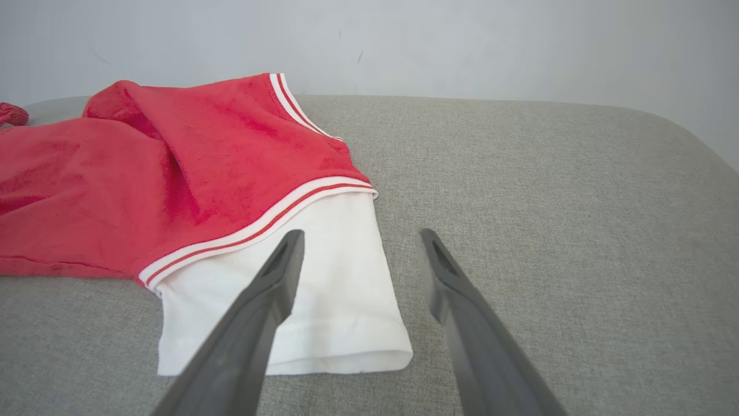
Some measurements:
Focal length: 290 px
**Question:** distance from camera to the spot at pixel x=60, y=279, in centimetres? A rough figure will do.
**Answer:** I'd say 18 centimetres.

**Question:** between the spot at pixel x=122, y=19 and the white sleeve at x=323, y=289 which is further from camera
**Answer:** The spot at pixel x=122, y=19.

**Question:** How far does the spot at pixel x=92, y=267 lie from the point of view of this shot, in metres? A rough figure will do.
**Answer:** Its depth is about 0.17 metres.

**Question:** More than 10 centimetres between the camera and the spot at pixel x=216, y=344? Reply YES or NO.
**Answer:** NO

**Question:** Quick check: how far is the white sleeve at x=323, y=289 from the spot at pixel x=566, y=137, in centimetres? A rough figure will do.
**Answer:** Approximately 27 centimetres.

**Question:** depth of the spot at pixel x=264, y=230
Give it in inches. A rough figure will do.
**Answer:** I'd say 7 inches.

